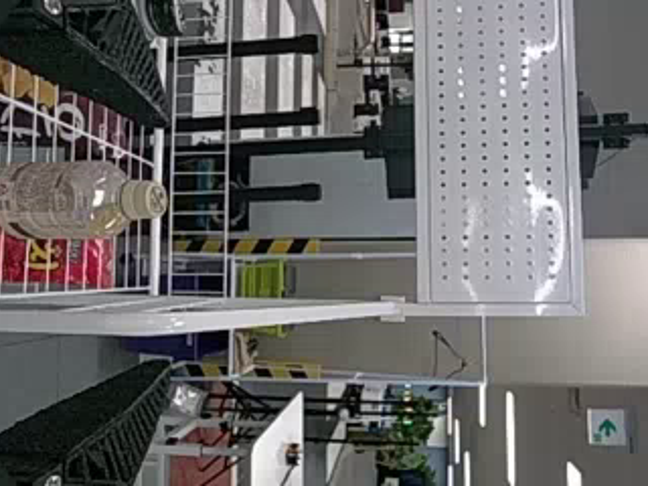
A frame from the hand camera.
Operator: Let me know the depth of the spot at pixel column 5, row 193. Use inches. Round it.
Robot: 14 in.
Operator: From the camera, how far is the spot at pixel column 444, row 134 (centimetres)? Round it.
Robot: 53 cm.
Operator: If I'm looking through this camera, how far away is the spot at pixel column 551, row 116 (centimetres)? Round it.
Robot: 51 cm.
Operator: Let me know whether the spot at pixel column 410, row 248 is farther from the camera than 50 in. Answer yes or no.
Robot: Yes.
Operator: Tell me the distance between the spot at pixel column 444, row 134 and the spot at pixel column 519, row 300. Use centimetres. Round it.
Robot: 22 cm.
